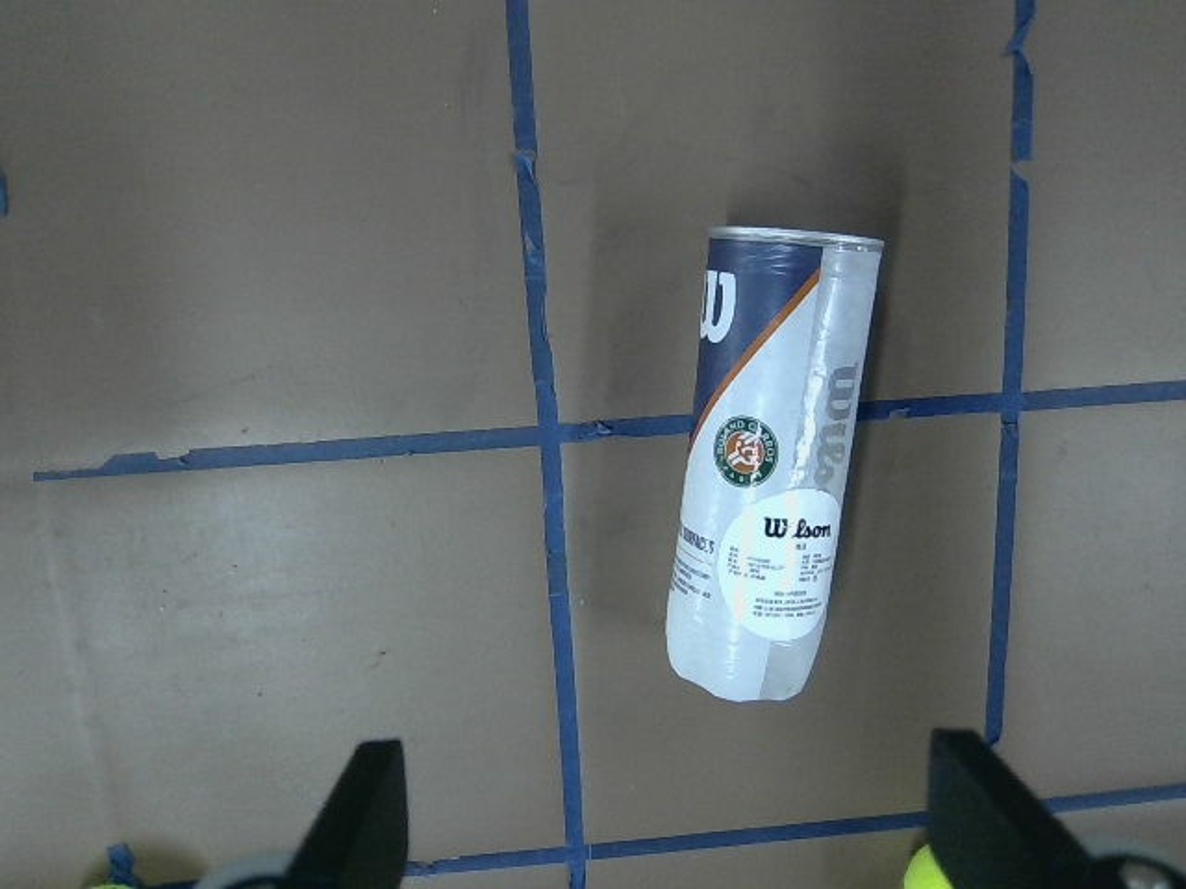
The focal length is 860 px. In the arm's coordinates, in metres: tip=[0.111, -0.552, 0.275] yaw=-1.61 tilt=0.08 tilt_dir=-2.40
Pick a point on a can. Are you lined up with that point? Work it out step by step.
Can: pixel (788, 295)
Where the gripper would land: (590, 477)
Offset right in the image: about 0.080 m
Offset up in the image: about 0.088 m
Image right, in the arm's axes = (cos(yaw), sin(yaw)) = (cos(-1.61), sin(-1.61)) = (-0.039, -0.999)
Image up, in the arm's axes = (-sin(yaw), cos(yaw)) = (0.999, -0.039)
Move = offset right * image right + offset up * image up = 0.080 * (-0.039, -0.999) + 0.088 * (0.999, -0.039) = (0.085, -0.083) m
Target = tip + move = (0.111, -0.552) + (0.085, -0.083) = (0.196, -0.635) m
Distance to move = sqrt(0.085^2 + (-0.083)^2) = 0.119 m
Lined up (within 0.02 m)? 0.119 >= 0.02, so no
